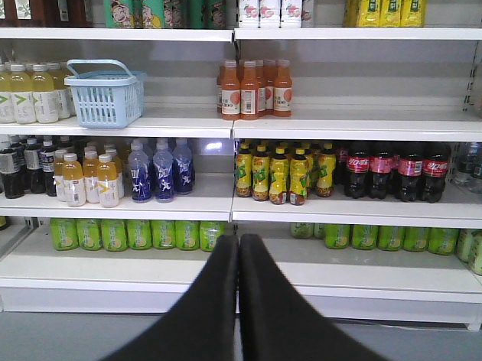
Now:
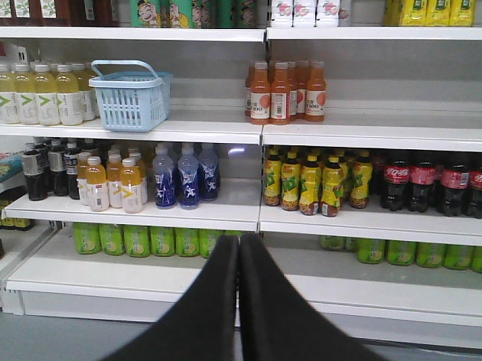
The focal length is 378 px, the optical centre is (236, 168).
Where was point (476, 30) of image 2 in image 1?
[426, 30]
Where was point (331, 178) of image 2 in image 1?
[298, 169]
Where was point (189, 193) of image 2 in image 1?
[164, 187]
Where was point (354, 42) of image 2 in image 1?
[317, 42]
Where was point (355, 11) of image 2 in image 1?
[318, 12]
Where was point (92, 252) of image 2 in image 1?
[69, 248]
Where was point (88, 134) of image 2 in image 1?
[64, 132]
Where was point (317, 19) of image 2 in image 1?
[281, 20]
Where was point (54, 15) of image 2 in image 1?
[29, 16]
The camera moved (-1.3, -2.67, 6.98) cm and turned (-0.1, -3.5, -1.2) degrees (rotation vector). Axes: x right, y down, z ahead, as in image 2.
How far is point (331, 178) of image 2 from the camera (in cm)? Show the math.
Match in image 1: (298, 169)
Lens distortion: small
Without the rotation = (298, 169) rotated by (0.1, 3.5, 1.2) degrees = (322, 170)
Disparity in x = 322 - 331 = -9 px, too small to triangulate
Depth ≈ 107.9 cm
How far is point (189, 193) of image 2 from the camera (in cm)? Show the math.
Match in image 1: (164, 187)
Lens distortion: small
Without the rotation = (164, 187) rotated by (0.1, 3.5, 1.2) degrees = (187, 185)
Disparity in y = 185 - 193 = -8 px, too small to triangulate
Depth ≈ 114.6 cm
